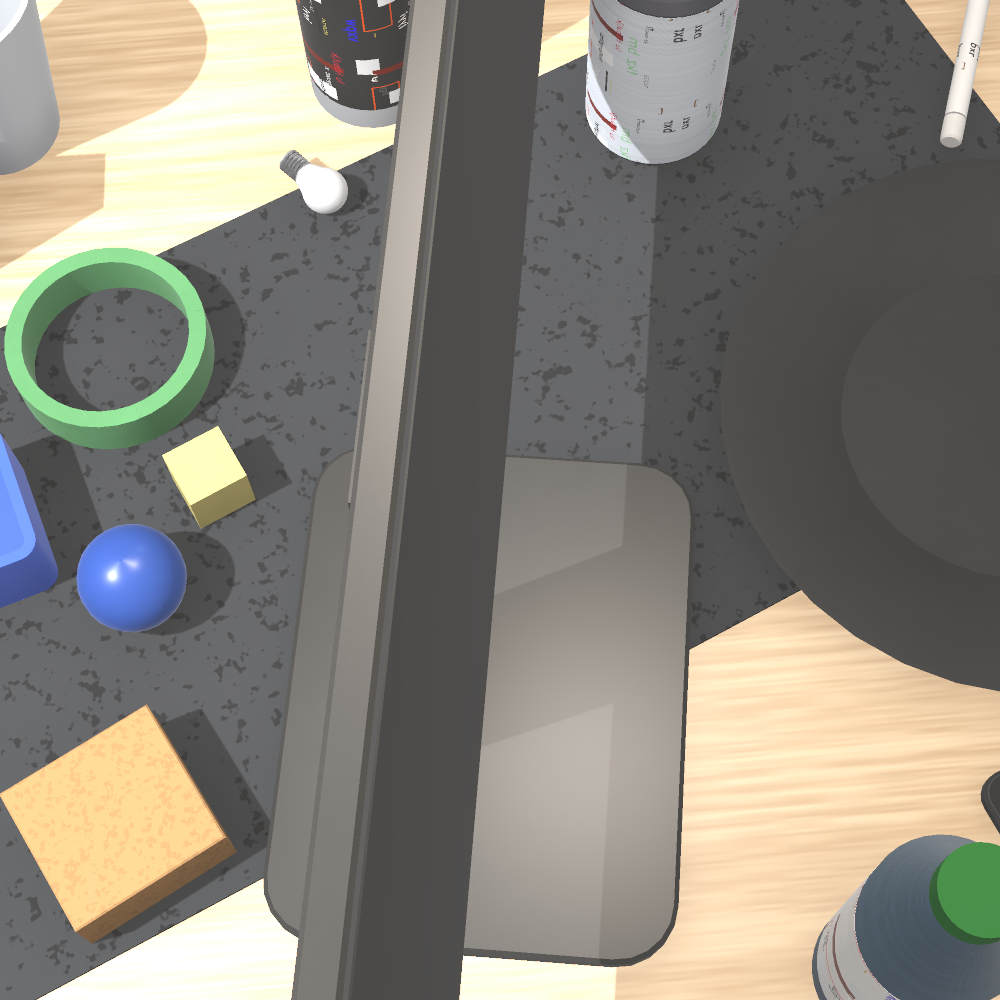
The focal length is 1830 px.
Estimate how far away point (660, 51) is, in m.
0.80
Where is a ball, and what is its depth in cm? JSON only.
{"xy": [131, 578], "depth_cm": 76.0}
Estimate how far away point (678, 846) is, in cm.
74.9
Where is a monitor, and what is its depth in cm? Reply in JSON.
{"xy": [430, 599], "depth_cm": 39.5}
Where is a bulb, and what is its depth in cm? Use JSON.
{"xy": [316, 183], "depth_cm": 85.9}
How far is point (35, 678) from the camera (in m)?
0.79
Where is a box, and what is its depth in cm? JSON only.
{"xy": [117, 824], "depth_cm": 73.5}
